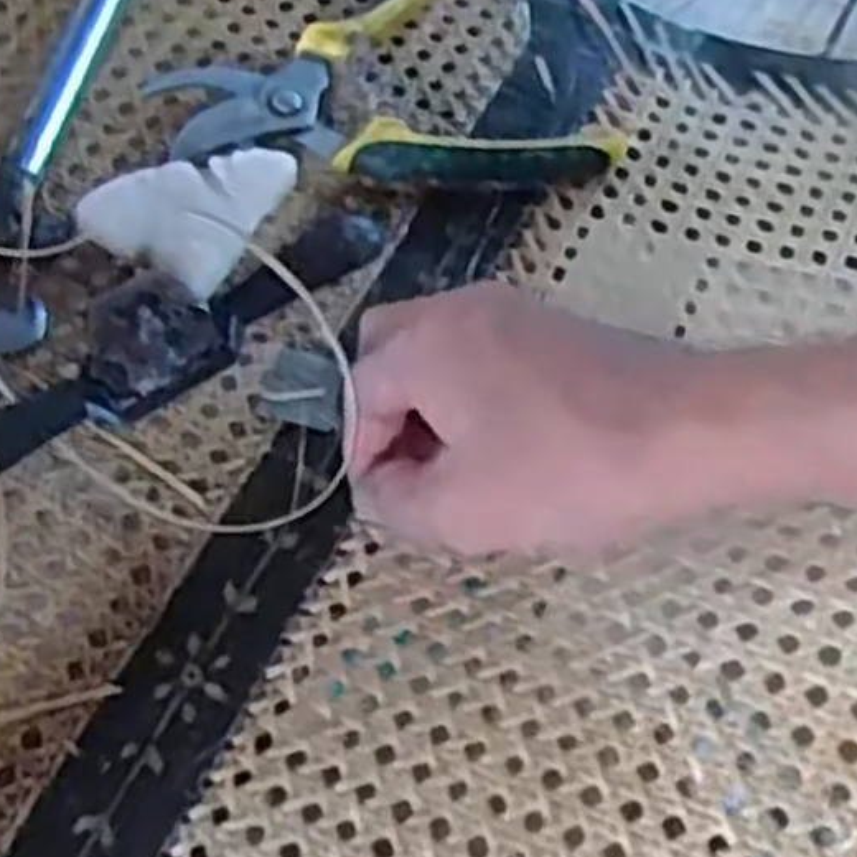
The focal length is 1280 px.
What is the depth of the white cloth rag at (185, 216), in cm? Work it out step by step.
Endpoints: (75, 207), (278, 207)
Physical span ≈ 8.0 cm
Apparent span = 278 - 75 = 203 px
Distance = focal length · physical span / apparent span = 1280 · 8.0 / 203 = 50.4 cm
